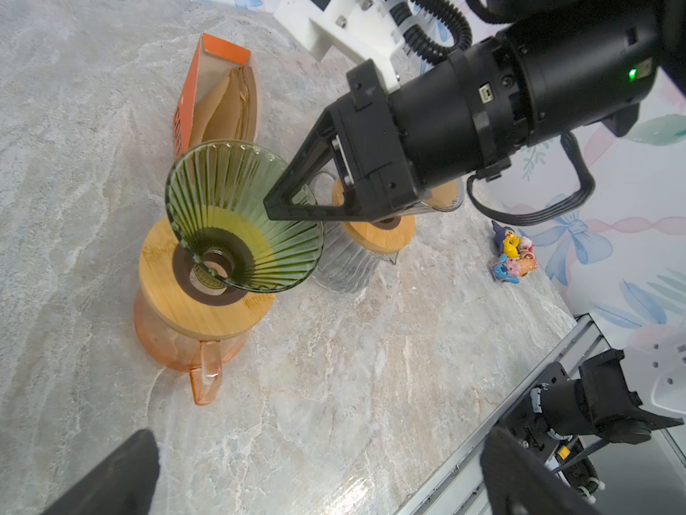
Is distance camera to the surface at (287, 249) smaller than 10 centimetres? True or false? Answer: False
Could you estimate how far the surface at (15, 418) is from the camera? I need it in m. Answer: Close to 0.227 metres.
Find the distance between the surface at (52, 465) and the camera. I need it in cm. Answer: Depth: 22.7 centimetres.
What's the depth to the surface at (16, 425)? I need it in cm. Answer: Depth: 22.6 centimetres.
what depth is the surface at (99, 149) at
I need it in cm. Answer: Close to 34.0 centimetres.
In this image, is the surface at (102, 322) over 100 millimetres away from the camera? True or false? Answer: True
